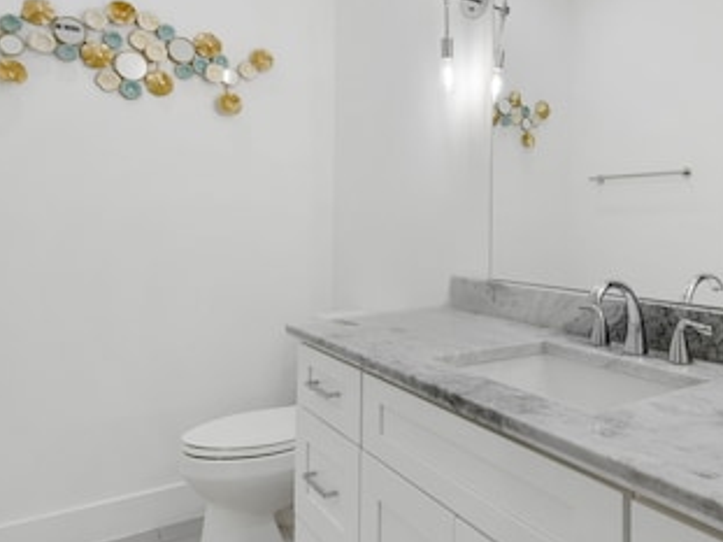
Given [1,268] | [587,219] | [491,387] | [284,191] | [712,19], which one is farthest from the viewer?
[284,191]

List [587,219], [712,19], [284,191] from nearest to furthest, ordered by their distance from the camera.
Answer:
[712,19], [587,219], [284,191]

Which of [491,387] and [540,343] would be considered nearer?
[491,387]

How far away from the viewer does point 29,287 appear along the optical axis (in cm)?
217

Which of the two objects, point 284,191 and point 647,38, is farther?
point 284,191

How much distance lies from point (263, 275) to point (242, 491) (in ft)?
2.92

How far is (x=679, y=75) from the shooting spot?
3.91 ft

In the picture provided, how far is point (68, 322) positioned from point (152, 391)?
38 centimetres

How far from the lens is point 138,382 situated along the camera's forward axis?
233 cm

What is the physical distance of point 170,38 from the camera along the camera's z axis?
2244 millimetres

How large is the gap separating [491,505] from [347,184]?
1792mm

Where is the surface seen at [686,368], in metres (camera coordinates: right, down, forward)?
(0.62, 0.18, 1.04)

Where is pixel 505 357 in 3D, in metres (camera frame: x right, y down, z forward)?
(0.33, 0.19, 1.30)

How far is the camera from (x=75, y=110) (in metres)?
2.17

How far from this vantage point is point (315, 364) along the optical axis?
4.82 feet

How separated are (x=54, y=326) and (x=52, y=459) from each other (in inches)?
17.5

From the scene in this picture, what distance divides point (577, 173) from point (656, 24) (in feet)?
1.36

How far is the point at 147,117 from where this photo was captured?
7.41ft

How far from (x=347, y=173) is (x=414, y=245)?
0.60 m

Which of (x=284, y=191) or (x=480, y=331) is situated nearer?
(x=480, y=331)

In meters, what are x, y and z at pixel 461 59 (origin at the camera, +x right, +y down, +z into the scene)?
(0.33, -0.68, 1.80)

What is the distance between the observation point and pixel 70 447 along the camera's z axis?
2.26 meters

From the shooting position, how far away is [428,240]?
1980 millimetres
